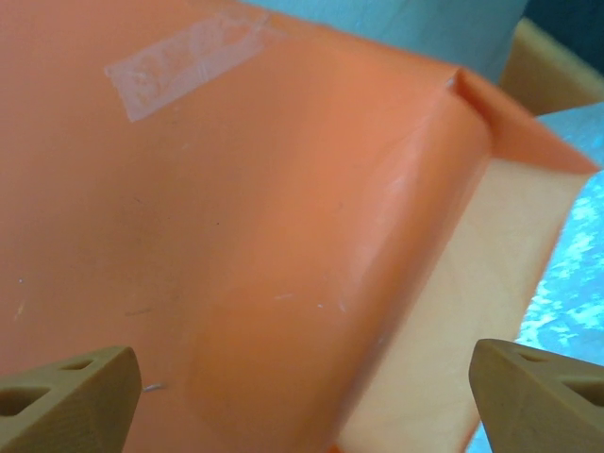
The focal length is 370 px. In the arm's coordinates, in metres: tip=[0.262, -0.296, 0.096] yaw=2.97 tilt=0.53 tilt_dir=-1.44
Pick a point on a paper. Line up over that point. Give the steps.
Paper: at (246, 237)
Going straight down, the gripper lands at: (305, 350)
Offset right in the image ≈ -0.017 m
Offset up in the image ≈ 0.032 m
Image right, in the arm's axes = (cos(yaw), sin(yaw)) = (cos(2.97), sin(2.97)) = (-0.985, 0.171)
Image up, in the arm's axes = (-sin(yaw), cos(yaw)) = (-0.171, -0.985)
Move = offset right * image right + offset up * image up = -0.017 * (-0.985, 0.171) + 0.032 * (-0.171, -0.985) = (0.011, -0.034) m
Target = tip + move = (0.262, -0.296) + (0.011, -0.034) = (0.273, -0.330) m
Distance to move = sqrt(0.011^2 + (-0.034)^2) = 0.036 m
Lined up before moving (within 0.02 m)? 0.036 >= 0.02, so no
